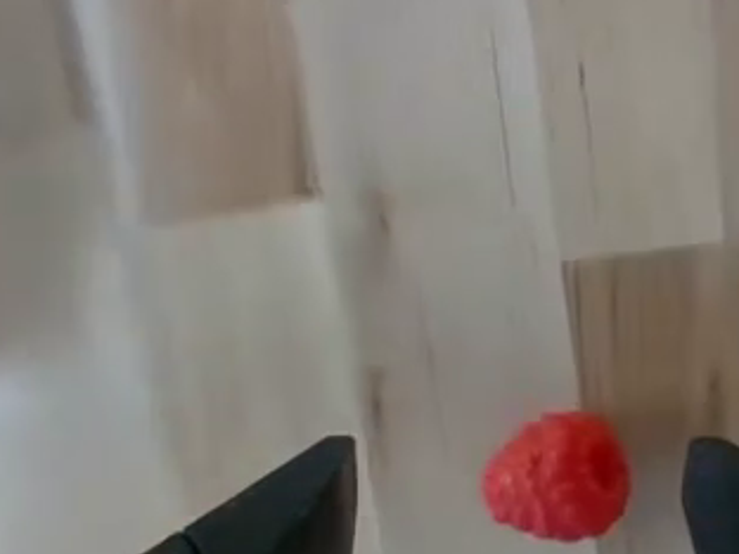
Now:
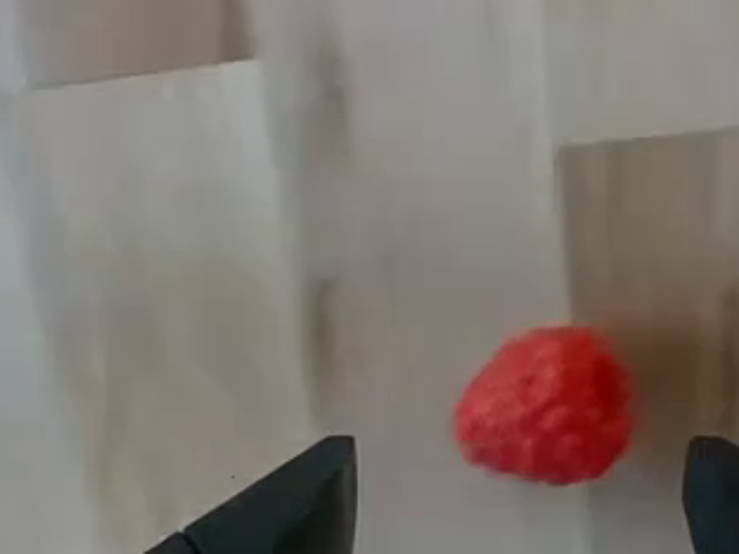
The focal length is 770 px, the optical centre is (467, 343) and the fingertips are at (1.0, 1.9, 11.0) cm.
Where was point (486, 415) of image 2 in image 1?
[508, 485]
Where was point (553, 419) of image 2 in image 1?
[555, 494]
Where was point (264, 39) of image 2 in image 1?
[324, 179]
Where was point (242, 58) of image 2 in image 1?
[308, 196]
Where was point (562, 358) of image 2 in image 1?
[565, 441]
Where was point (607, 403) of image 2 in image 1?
[603, 478]
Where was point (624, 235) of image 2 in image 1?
[621, 333]
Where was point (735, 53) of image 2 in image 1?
[708, 182]
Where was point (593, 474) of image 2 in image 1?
[597, 532]
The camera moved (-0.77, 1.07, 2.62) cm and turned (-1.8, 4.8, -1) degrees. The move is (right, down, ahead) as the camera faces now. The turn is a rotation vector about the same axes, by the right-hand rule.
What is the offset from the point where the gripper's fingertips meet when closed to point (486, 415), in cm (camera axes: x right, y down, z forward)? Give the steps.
Match in image 1: (508, 485)
Lens distortion: small
With the camera's turn undone = (508, 485) rotated by (1.8, -4.8, 1) degrees = (441, 460)
Shift in x = 441 - 486 = -45 px
Pixels from centre = 441 - 467 = -26 px
Depth = (focal length * move right - pixels from centre * move ahead) / shift = (770 * (-0.77) - (-26) * 2.62) / (-45) = (-592.9 - (-68.12)) / (-45) = -524.78 / (-45) = 11.7 cm
Right of the camera = (x - centre x) * depth / focal length = (486 - 467) * 11.7 / 770 = 0.3 cm
Down from the camera = (y - centre y) * depth / focal length = (415 - 343) * 11.7 / 770 = 1.1 cm
Offset = (right, down, depth) - fingertips = (0.3, 1.1, 11.7) - (1.0, 1.9, 11.0) = (-0.7, -0.8, 0.7) cm
Between the fingers? maybe
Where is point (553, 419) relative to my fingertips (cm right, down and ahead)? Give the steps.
Match in image 1: (555, 494)
Lens distortion: small
With the camera's turn undone = (555, 494) rotated by (1.8, -4.8, 1) degrees = (487, 469)
Shift in x = 487 - 553 = -66 px
Pixels from centre = 487 - 467 = 20 px
Depth = (focal length * move right - pixels from centre * move ahead) / shift = (770 * (-0.77) - 20 * 2.62) / (-66) = (-592.9 - 52.4) / (-66) = -645.3 / (-66) = 9.8 cm
Right of the camera = (x - centre x) * depth / focal length = (553 - 467) * 9.8 / 770 = 1.1 cm
Down from the camera = (y - centre y) * depth / focal length = (419 - 343) * 9.8 / 770 = 1.0 cm
Offset = (right, down, depth) - fingertips = (1.1, 1.0, 9.8) - (1.0, 1.9, 11.0) = (0.1, -0.9, -1.2) cm
Between the fingers? maybe
